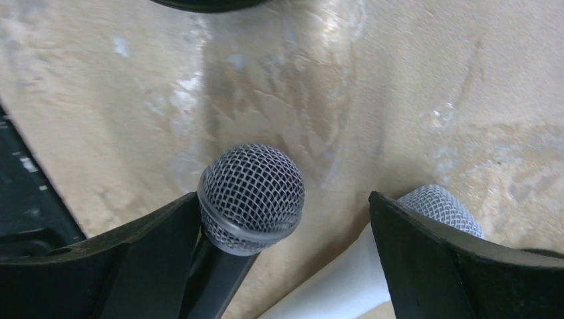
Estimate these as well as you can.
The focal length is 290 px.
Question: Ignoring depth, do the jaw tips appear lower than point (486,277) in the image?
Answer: no

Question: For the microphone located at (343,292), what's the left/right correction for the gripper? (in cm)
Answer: 3.5 right

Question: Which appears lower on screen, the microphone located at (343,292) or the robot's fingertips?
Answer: the microphone located at (343,292)

